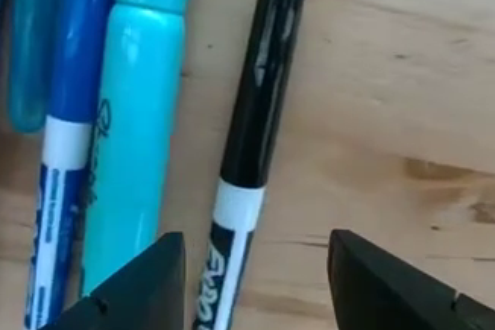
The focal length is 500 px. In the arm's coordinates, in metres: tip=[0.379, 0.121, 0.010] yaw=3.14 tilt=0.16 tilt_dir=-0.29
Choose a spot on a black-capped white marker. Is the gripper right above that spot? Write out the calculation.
Black-capped white marker: pixel (237, 181)
Where the gripper would land: (268, 213)
Offset right in the picture ≈ -0.007 m
Offset up in the picture ≈ 0.011 m
Picture right, in the arm's axes = (cos(yaw), sin(yaw)) = (cos(3.14), sin(3.14)) = (-1.000, 0.002)
Picture up, in the arm's axes = (-sin(yaw), cos(yaw)) = (-0.002, -1.000)
Move = offset right × picture right + offset up × picture up = -0.007 × (-1.000, 0.002) + 0.011 × (-0.002, -1.000) = (0.007, -0.011) m
New position = tip + move = (0.379, 0.121) + (0.007, -0.011) = (0.386, 0.110) m
Length of the move = √(0.007² + (-0.011)²) = 0.013 m
Lined up (within 0.02 m)? 0.013 < 0.02, so yes
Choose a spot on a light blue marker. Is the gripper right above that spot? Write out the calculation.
Light blue marker: pixel (138, 90)
Where the gripper would land: (268, 213)
Offset right in the picture ≈ -0.028 m
Offset up in the picture ≈ 0.034 m
Picture right, in the arm's axes = (cos(yaw), sin(yaw)) = (cos(3.14), sin(3.14)) = (-1.000, 0.002)
Picture up, in the arm's axes = (-sin(yaw), cos(yaw)) = (-0.002, -1.000)
Move = offset right × picture right + offset up × picture up = -0.028 × (-1.000, 0.002) + 0.034 × (-0.002, -1.000) = (0.028, -0.034) m
New position = tip + move = (0.379, 0.121) + (0.028, -0.034) = (0.407, 0.087) m
Length of the move = √(0.028² + (-0.034)²) = 0.044 m
Lined up (within 0.02 m)? 0.044 ≥ 0.02, so no
